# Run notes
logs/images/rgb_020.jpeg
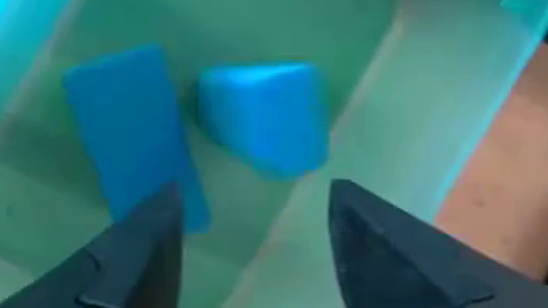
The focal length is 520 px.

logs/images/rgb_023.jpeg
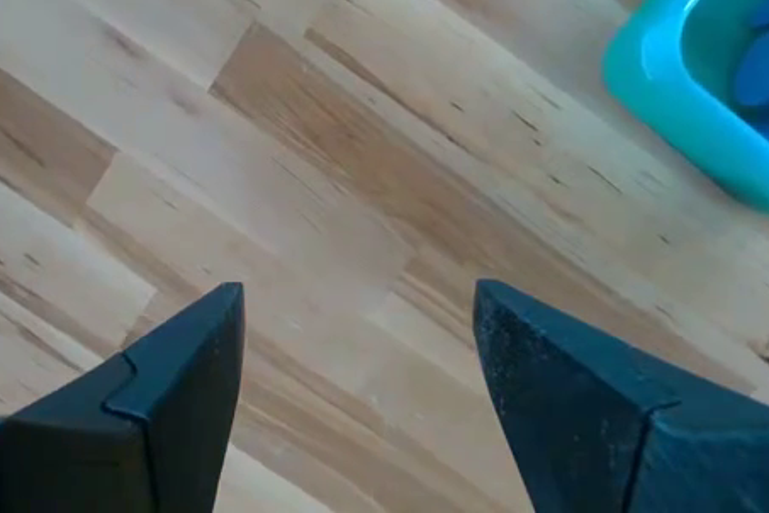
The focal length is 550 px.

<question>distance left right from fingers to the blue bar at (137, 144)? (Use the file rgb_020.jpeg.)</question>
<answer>3.3 cm left.</answer>
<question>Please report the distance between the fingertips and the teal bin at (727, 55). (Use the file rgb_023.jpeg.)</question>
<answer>23.6 cm.</answer>
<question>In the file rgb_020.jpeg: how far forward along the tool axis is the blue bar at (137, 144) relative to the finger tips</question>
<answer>5.4 cm.</answer>
